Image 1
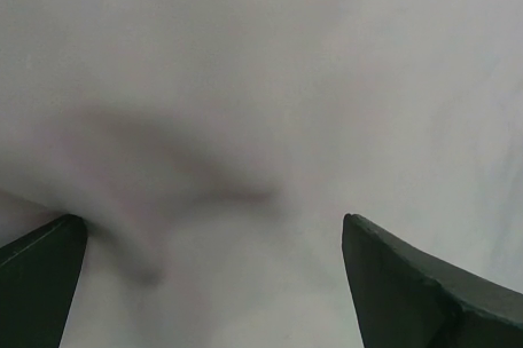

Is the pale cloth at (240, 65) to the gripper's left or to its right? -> For the pale cloth at (240, 65), it's right.
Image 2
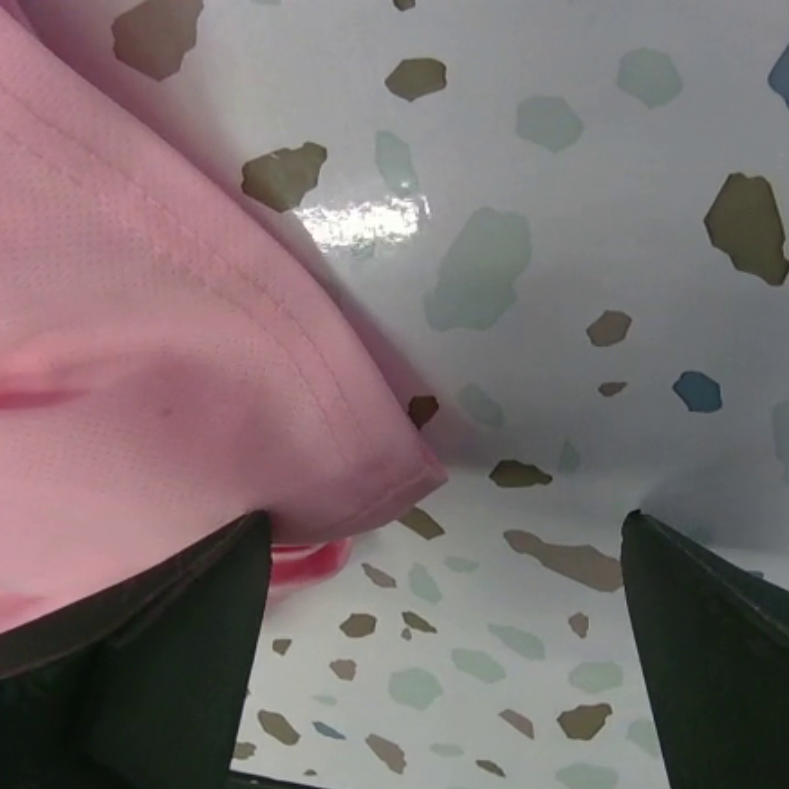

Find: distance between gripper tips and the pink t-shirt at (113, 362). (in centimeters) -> Something like 7.4cm.
